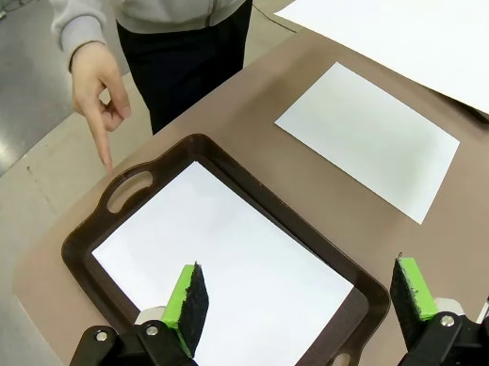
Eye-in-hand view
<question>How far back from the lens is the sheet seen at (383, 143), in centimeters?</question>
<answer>About 58.2 centimeters</answer>
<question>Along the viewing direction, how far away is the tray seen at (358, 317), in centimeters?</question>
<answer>About 42.7 centimeters</answer>
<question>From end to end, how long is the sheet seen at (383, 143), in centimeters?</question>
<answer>About 29.4 centimeters</answer>
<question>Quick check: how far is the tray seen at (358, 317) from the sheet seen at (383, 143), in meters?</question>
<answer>About 0.300 meters</answer>
